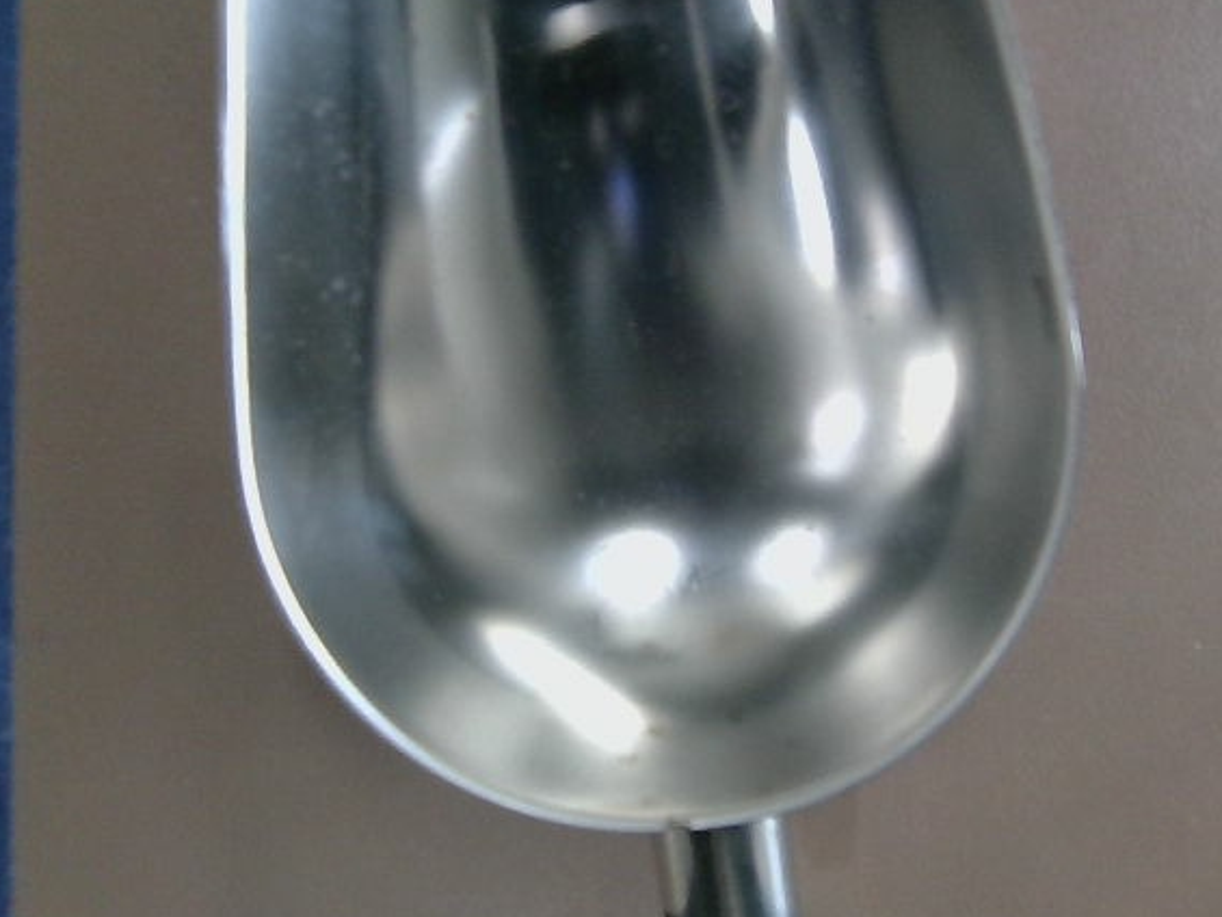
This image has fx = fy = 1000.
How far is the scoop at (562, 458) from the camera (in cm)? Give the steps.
True size ≈ 12.4 cm
Endpoints: (241, 458), (1071, 458)
Size in pixels = 1071 − 241 = 830 px
Distance = focal length × true size ÷ size in pixels = 1000 × 12.4 ÷ 830 = 14.9 cm
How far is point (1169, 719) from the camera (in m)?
0.18
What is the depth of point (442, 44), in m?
0.14
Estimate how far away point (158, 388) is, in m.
0.15
